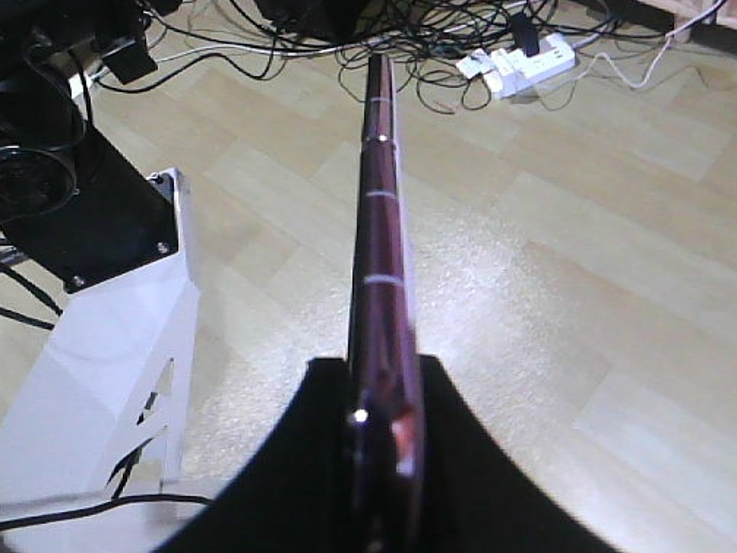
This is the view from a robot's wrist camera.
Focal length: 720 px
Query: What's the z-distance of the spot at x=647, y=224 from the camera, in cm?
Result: It's 127.1 cm away.
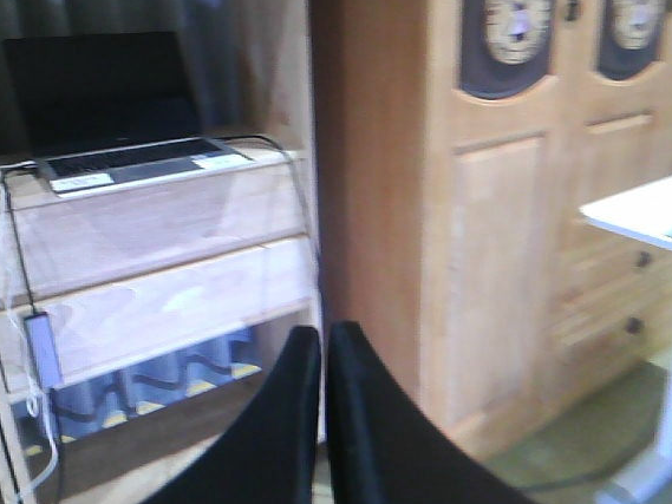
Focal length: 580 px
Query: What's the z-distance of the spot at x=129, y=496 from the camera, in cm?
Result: It's 118.3 cm away.
